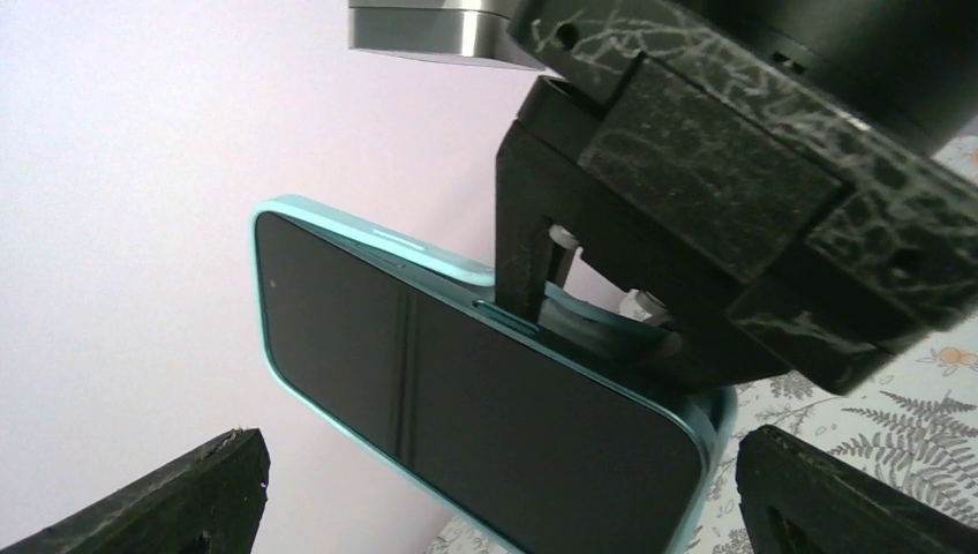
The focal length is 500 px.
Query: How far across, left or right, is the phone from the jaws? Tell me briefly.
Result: Approximately 10 mm left.
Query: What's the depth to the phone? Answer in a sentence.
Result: I'd say 129 mm.
